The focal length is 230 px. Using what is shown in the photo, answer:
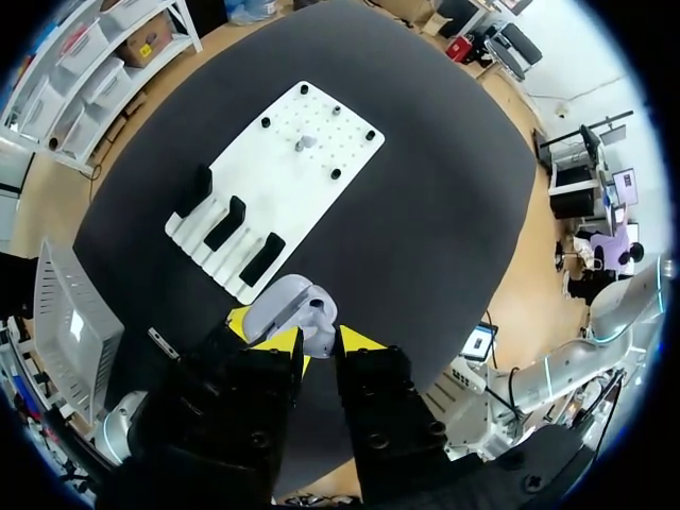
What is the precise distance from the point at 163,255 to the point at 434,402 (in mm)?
681

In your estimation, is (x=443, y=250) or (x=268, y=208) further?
(x=443, y=250)

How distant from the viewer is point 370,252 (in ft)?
0.95

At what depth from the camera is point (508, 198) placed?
0.34 meters

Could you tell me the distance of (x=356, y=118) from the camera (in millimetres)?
284

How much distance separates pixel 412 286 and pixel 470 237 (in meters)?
0.14

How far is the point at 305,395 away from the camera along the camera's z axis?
0.27m

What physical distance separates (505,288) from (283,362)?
148.0 cm

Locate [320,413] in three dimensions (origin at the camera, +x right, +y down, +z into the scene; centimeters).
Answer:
(-1.0, 25.3, 27.5)

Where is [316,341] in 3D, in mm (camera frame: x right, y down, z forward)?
(-6, 49, 110)

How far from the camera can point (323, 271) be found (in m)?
0.28

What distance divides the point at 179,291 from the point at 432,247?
0.36 metres

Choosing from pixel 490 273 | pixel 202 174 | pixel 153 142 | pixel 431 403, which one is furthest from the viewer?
pixel 431 403

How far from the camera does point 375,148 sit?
28.7 centimetres

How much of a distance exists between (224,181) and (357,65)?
0.976ft

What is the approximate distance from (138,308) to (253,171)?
269 mm

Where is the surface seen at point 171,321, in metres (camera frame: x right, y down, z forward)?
(-0.219, 0.104, 0.250)

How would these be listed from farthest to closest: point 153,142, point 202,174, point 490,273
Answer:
point 490,273
point 153,142
point 202,174

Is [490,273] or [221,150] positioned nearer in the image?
[221,150]

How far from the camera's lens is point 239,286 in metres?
0.26

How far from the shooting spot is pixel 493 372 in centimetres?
37.8

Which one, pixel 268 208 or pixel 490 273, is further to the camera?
pixel 490 273

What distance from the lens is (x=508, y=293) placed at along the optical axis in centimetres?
104.7
